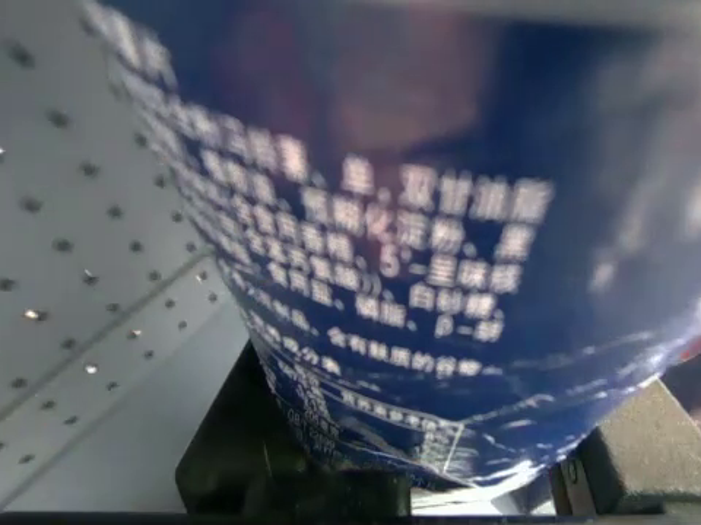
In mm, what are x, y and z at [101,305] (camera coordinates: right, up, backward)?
(-120, -21, -242)

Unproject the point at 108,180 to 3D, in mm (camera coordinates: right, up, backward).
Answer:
(-101, 35, -211)

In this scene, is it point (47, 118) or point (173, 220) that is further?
point (173, 220)

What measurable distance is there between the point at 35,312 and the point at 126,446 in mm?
92

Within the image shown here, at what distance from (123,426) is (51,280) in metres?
0.10

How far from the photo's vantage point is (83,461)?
0.26m

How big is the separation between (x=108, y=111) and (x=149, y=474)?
17.9 cm

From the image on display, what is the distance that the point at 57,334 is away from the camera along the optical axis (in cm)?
23.0

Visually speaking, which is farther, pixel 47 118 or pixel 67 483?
pixel 67 483

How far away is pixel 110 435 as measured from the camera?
10.54 inches

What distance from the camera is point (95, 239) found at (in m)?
0.22

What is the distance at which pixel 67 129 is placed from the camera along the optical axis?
0.19 meters

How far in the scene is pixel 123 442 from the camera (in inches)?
10.43

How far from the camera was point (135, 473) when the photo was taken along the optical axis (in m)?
0.26

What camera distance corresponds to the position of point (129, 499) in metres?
0.25

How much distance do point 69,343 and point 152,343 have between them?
5.0cm

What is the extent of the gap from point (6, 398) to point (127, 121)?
13.6cm

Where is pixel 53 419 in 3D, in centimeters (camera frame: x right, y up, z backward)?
(-14.9, -7.9, -25.2)

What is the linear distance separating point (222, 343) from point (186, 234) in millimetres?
74

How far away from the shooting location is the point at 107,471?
0.840 ft
